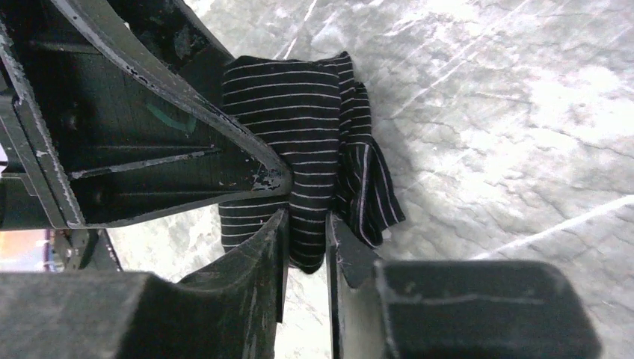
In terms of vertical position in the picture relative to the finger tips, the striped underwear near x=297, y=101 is further up.
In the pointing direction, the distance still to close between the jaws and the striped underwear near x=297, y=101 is 3.1cm.
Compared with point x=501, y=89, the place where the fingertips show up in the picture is lower.
